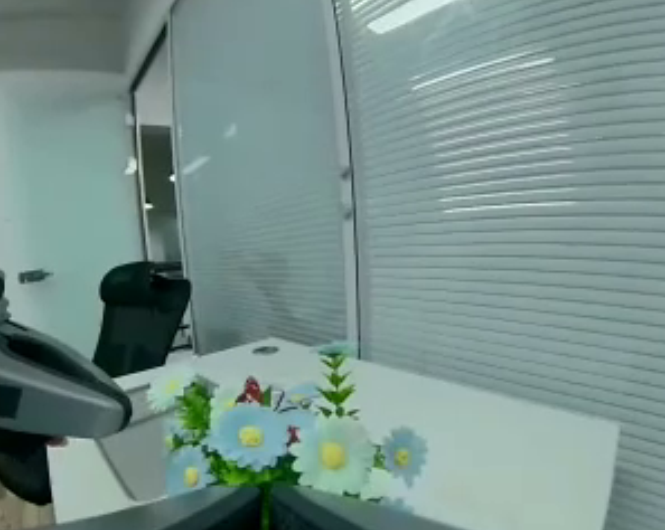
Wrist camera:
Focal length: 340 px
1. Farther one, the point at (101,287) or the point at (130,103)?
point at (130,103)
2. Farther one, the point at (560,455) or the point at (231,434)?
point at (560,455)
3. Farther one, the point at (133,338) or the point at (359,296)?
point at (133,338)
4. So how far away from us is the point at (307,479) in this picture? Measure in m. Leave out the unit.
0.126
